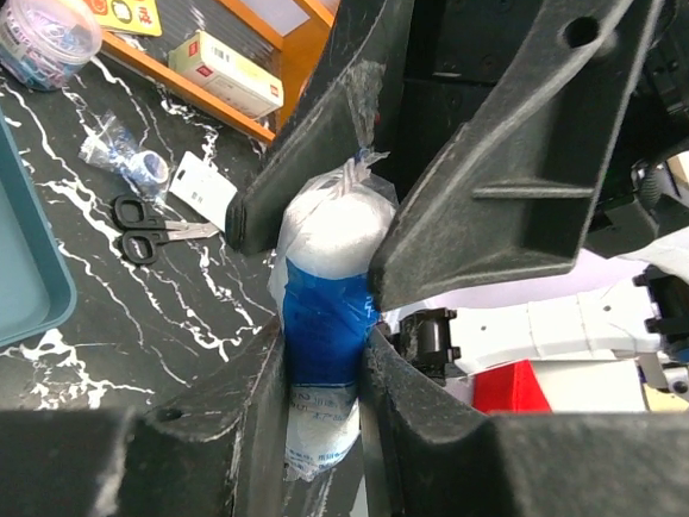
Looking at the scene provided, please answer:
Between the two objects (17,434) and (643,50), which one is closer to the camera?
(17,434)

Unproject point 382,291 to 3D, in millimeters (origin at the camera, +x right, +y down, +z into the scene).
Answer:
(8, 7, 94)

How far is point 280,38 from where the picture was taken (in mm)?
634

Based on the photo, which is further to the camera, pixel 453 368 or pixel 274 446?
pixel 453 368

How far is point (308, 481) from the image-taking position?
1.574ft

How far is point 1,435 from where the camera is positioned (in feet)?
0.104

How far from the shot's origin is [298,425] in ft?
0.429

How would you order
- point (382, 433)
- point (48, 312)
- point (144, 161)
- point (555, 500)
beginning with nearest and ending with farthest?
point (555, 500)
point (382, 433)
point (48, 312)
point (144, 161)

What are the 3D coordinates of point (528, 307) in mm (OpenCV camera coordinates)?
(196, 53, 500)

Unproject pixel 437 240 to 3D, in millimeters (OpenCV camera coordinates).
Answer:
(20, -4, 99)

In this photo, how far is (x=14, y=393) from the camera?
284 mm

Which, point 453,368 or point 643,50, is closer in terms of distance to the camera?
point 643,50

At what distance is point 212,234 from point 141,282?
0.326 ft

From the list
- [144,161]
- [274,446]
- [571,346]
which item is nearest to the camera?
[274,446]

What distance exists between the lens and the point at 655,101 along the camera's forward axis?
20.4 centimetres

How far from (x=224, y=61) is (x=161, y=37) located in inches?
3.09

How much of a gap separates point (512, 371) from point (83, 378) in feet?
2.521

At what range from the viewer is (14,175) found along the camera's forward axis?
0.997 feet

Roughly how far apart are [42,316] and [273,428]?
0.939 feet

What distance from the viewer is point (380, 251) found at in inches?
3.78

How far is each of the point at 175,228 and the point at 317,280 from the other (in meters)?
0.351

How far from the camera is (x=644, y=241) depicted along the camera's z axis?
0.814 ft

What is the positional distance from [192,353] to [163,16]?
1.163 ft
